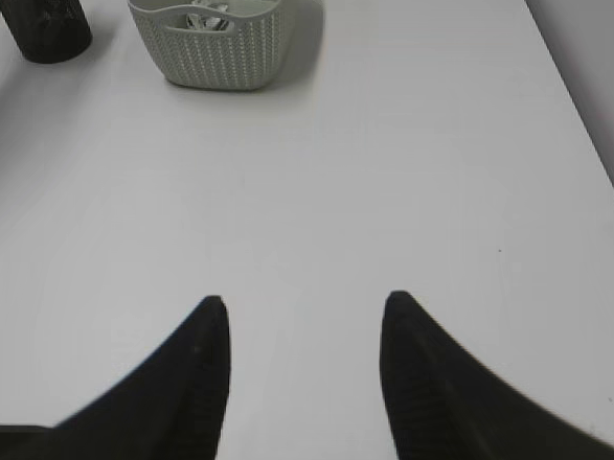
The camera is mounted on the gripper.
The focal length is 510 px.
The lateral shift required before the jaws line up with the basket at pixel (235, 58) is 6.1 cm left.
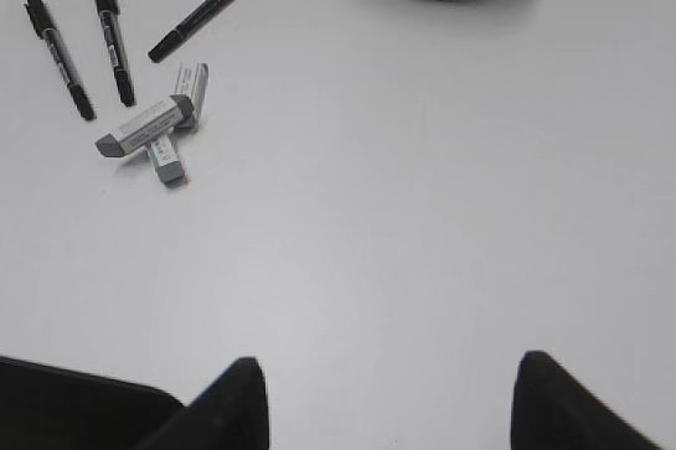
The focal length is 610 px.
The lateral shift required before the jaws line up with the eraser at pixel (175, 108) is 13.6 cm left.
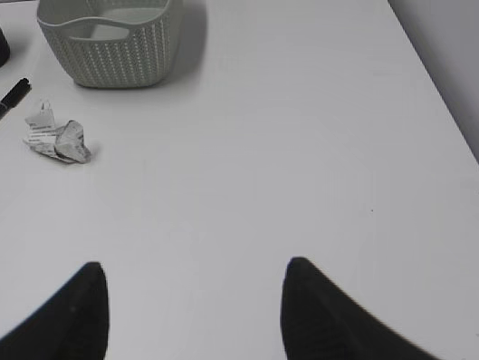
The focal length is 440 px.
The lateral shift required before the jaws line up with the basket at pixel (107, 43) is 8.6 cm left.
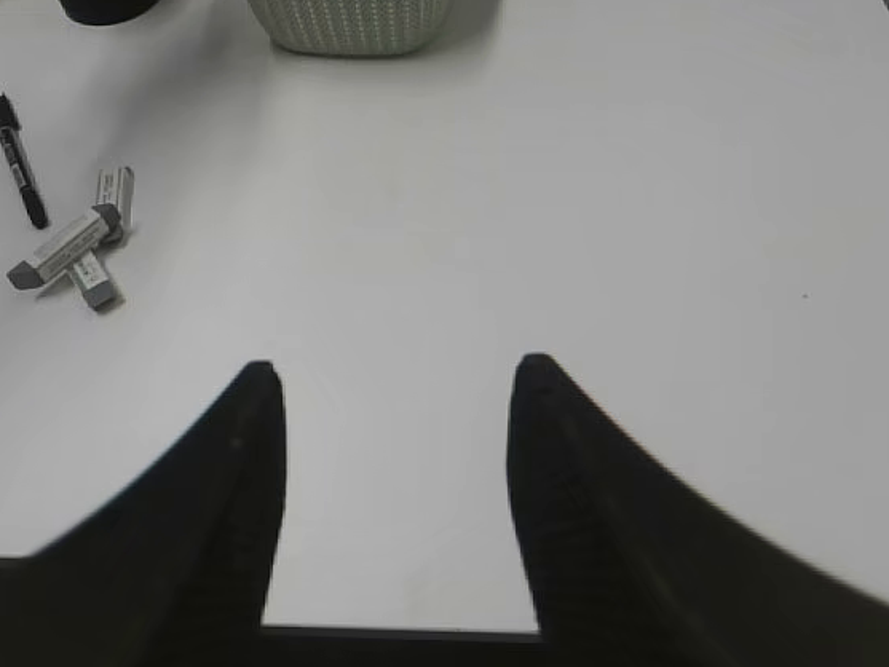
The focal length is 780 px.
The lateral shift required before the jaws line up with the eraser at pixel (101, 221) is 15.9 cm left.
